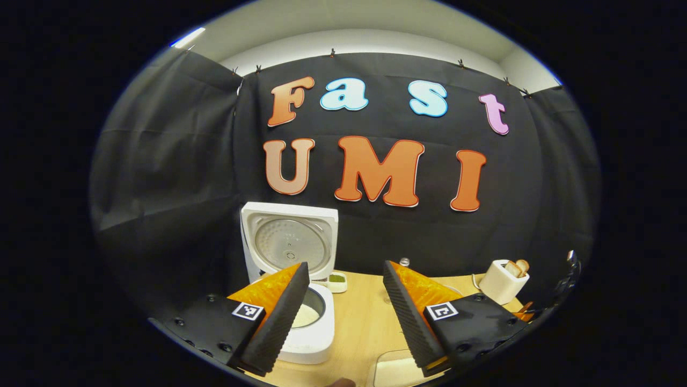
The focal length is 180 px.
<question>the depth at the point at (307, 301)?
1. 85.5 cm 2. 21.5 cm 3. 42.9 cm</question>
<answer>3. 42.9 cm</answer>
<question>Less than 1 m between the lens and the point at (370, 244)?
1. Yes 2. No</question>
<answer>1. Yes</answer>
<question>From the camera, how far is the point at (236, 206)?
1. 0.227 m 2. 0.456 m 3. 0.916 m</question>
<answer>3. 0.916 m</answer>
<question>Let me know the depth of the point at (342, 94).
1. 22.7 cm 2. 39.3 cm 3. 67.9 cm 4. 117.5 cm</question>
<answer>3. 67.9 cm</answer>
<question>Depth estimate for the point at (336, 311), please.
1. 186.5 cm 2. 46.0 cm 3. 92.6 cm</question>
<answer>2. 46.0 cm</answer>
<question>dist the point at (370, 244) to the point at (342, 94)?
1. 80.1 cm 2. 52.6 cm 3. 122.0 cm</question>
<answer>1. 80.1 cm</answer>
